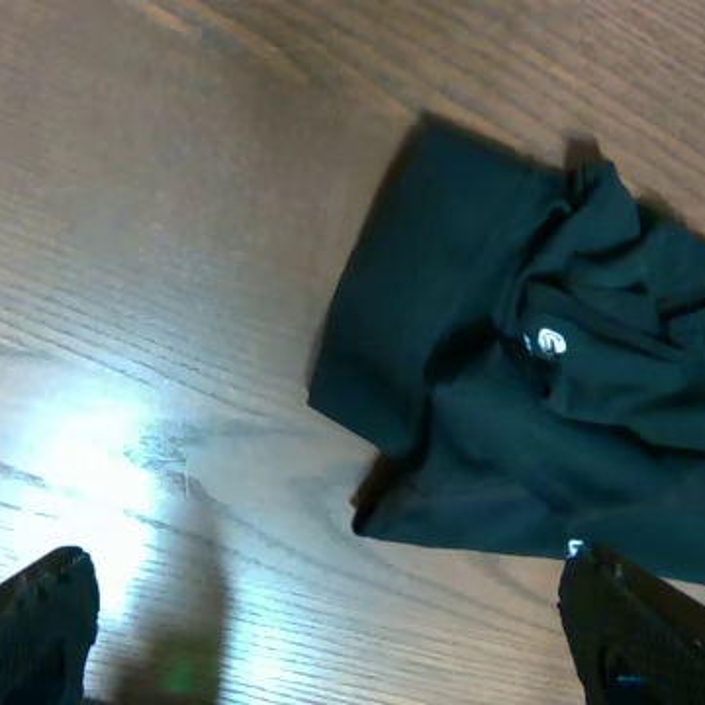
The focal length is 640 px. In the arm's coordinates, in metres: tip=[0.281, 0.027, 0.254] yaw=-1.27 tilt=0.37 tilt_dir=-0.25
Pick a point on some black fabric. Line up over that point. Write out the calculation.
Black fabric: pixel (608, 392)
Where the gripper would land: (234, 345)
Gap right in the image ≈ 0.212 m
Gap up in the image ≈ -0.027 m
Image right, in the arm's axes = (cos(yaw), sin(yaw)) = (cos(-1.27), sin(-1.27)) = (0.296, -0.955)
Image up, in the arm's axes = (-sin(yaw), cos(yaw)) = (0.955, 0.296)
Move = gap right · image right + gap up · image up = 0.212 · (0.296, -0.955) + (-0.027) · (0.955, 0.296) = (0.037, -0.210) m
Target = tip + move = (0.281, 0.027) + (0.037, -0.210) = (0.318, -0.183) m
Distance to move = √(0.037² + (-0.210)²) = 0.213 m
Lined up to begin with (within 0.02 m)? 0.213 ≥ 0.02, so no
